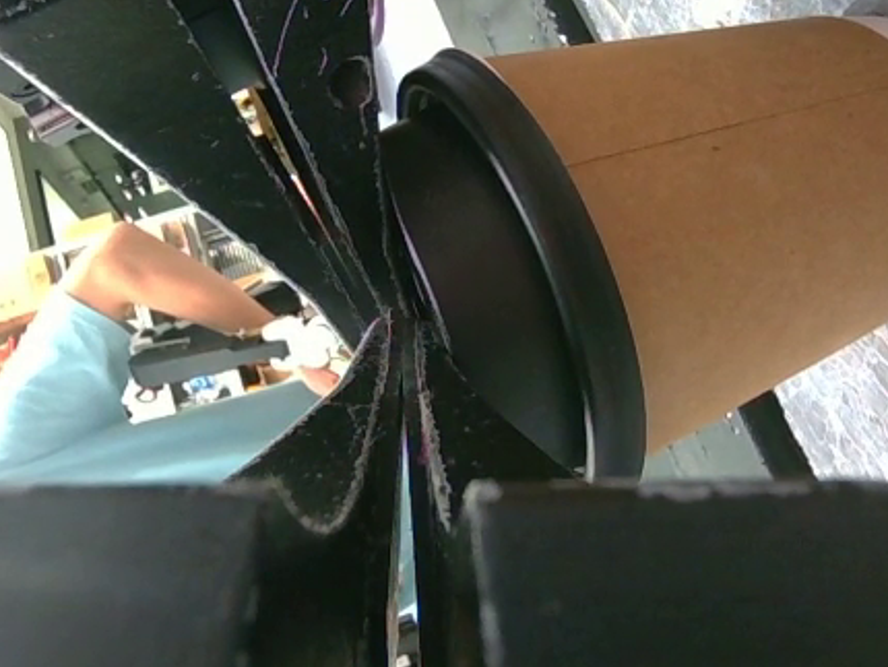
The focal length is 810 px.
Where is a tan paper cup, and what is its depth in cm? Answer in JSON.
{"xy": [785, 182], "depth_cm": 12.8}
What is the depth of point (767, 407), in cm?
26.0
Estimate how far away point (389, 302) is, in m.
0.158
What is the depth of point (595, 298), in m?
0.115
